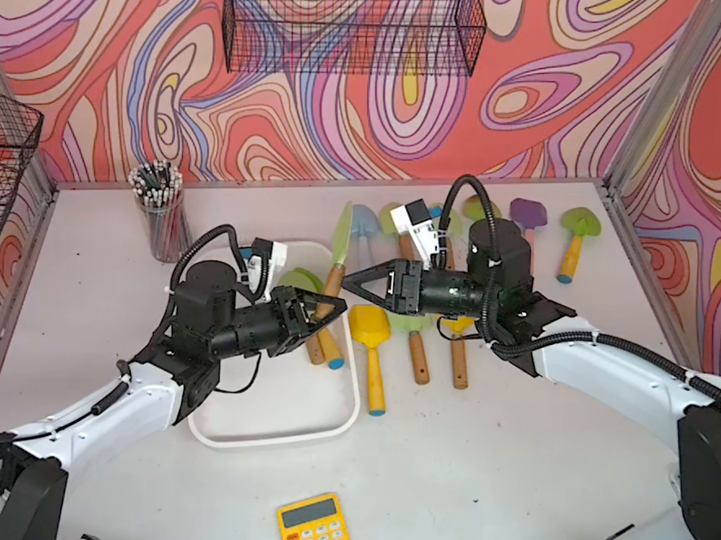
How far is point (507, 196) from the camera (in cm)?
121.3
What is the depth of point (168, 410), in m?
0.602
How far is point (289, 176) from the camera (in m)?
1.260
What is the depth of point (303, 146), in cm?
120.4
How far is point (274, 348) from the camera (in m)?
0.749
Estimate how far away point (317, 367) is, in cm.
94.2
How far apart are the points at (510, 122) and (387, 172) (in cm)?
26.1
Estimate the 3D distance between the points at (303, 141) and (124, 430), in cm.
76.4
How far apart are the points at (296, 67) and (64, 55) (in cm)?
40.5
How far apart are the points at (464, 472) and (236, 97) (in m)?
0.742
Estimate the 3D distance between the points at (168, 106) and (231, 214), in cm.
25.8
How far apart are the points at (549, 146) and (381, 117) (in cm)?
35.8
